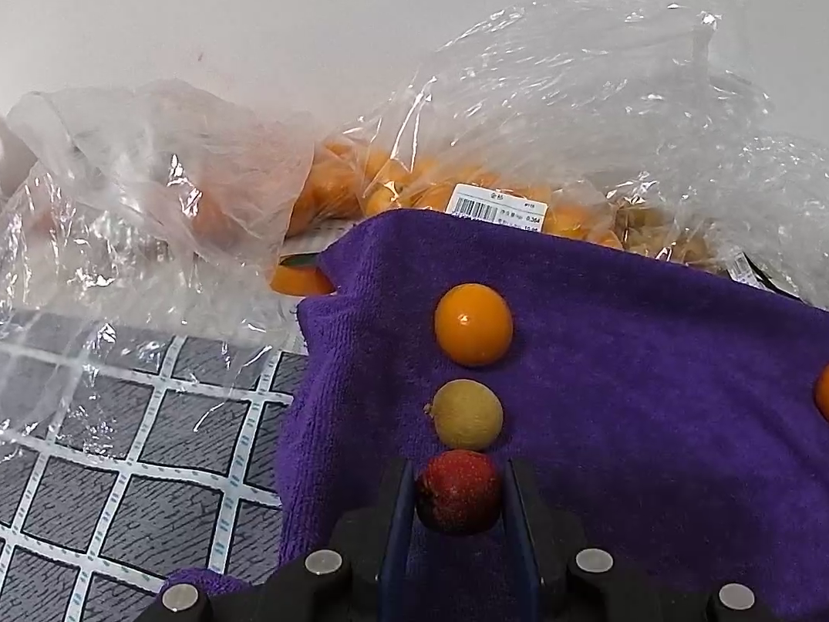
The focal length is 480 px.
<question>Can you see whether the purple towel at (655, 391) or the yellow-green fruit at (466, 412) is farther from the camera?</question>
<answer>the purple towel</answer>
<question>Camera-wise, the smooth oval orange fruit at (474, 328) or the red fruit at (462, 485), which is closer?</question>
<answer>the red fruit</answer>
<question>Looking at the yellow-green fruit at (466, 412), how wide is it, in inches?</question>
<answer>1.0 inches</answer>
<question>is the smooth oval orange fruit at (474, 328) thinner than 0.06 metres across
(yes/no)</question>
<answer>yes</answer>
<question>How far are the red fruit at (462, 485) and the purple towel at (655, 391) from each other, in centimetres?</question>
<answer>13.9 centimetres</answer>
